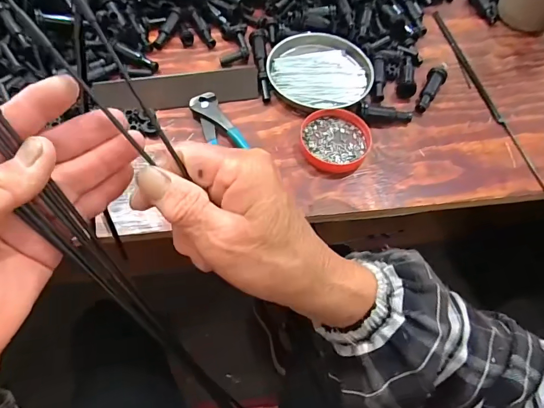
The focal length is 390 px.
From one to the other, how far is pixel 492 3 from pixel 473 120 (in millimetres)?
266

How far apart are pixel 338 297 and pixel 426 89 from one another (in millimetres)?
391

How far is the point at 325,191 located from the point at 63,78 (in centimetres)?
28.9

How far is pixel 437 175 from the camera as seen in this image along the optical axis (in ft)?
1.48

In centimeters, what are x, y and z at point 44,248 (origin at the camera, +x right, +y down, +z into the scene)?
(-12.1, 2.4, 20.5)

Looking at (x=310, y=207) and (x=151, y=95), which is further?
(x=151, y=95)

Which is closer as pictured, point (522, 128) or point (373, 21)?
point (522, 128)

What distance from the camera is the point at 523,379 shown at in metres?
0.24

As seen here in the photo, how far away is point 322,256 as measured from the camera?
0.21 metres

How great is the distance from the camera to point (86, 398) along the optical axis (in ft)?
1.68

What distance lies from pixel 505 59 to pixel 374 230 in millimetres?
791

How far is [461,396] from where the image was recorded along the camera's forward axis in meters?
0.25

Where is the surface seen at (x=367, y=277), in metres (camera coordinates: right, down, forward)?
(0.057, 0.044, 0.231)

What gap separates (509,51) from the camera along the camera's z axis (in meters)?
0.58

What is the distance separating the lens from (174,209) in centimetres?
19.9

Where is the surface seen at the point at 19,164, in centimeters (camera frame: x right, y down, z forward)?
(-11.6, -1.8, 17.8)

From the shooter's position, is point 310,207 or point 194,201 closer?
point 194,201

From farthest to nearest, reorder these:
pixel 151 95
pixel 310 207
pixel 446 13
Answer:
pixel 446 13, pixel 151 95, pixel 310 207

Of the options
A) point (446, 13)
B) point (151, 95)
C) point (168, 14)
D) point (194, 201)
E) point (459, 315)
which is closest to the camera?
point (194, 201)

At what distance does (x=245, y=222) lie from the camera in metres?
0.20

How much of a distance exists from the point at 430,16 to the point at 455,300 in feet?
1.67

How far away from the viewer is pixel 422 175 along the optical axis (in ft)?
1.48

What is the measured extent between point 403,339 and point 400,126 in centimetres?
33.0
